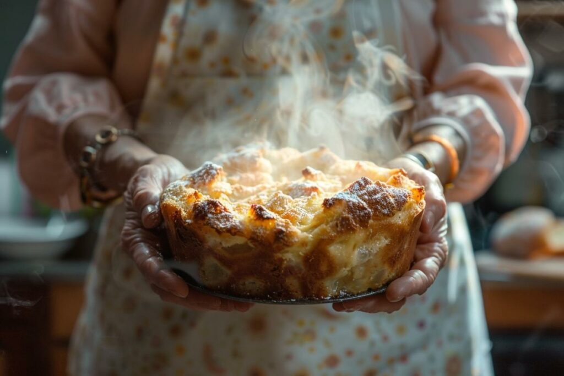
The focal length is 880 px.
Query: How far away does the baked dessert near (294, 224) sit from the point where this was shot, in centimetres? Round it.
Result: The depth is 68 cm.
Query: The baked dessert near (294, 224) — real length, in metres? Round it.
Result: Looks like 0.19 m.
